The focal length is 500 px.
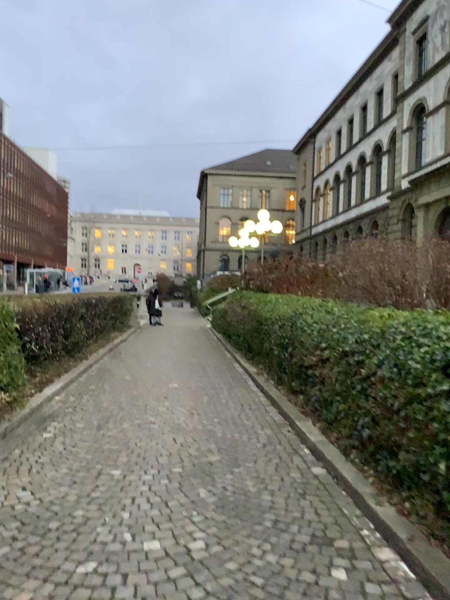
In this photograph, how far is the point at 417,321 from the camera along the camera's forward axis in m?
4.21

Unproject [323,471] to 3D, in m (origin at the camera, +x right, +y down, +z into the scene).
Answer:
(0.80, 1.43, 4.00)

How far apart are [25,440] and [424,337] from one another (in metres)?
3.70

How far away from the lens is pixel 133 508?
10.7 ft

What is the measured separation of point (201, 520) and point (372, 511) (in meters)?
1.09

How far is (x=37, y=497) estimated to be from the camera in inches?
136

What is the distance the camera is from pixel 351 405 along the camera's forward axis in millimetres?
4367

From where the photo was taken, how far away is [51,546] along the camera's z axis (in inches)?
110

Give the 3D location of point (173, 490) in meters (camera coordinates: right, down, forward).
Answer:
(-0.36, 1.41, 3.56)

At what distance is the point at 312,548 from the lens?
110 inches

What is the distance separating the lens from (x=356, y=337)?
15.2 feet

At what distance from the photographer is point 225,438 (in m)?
4.80

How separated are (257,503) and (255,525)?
30cm

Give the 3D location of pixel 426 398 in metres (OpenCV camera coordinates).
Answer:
(1.33, 0.69, 3.27)

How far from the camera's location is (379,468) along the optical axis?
11.7ft
